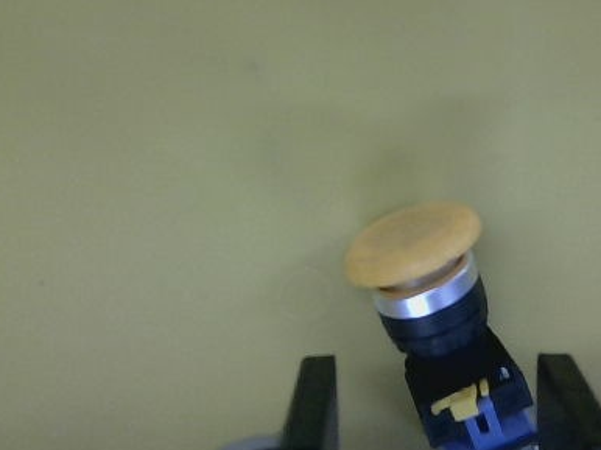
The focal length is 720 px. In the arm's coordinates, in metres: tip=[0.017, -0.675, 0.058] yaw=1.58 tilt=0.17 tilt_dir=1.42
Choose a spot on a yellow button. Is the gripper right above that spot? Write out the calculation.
Yellow button: pixel (413, 242)
Going straight down, the gripper lands at: (411, 348)
Gap right in the picture ≈ 0.002 m
Gap up in the picture ≈ 0.027 m
Picture right, in the arm's axes = (cos(yaw), sin(yaw)) = (cos(1.58), sin(1.58)) = (-0.009, 1.000)
Picture up, in the arm's axes = (-sin(yaw), cos(yaw)) = (-1.000, -0.009)
Move = gap right * picture right + gap up * picture up = 0.002 * (-0.009, 1.000) + 0.027 * (-1.000, -0.009) = (-0.027, 0.002) m
New position = tip + move = (0.017, -0.675) + (-0.027, 0.002) = (-0.010, -0.673) m
Length of the move = sqrt((-0.027)^2 + 0.002^2) = 0.027 m
Lined up (within 0.02 m)? 0.027 >= 0.02, so no
